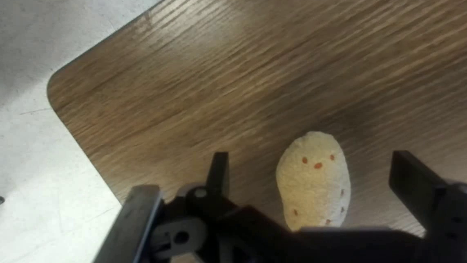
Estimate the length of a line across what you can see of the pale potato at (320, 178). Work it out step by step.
Actual size ≈ 4.1 cm
Edge pixels: (276, 182), (349, 177)
Size in pixels = sqrt((349 - 276)^2 + (182 - 177)^2) = 73 px
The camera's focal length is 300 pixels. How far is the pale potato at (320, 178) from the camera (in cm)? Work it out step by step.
Distance = focal length * actual size / size in pixels = 300 * 4.1 / 73 = 16.8 cm
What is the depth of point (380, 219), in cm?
19.4
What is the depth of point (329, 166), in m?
0.161
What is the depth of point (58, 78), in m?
0.190
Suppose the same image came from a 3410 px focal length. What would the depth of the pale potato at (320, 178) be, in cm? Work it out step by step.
Distance = focal length * actual size / size in pixels = 3410 * 4.1 / 73 = 191.5 cm
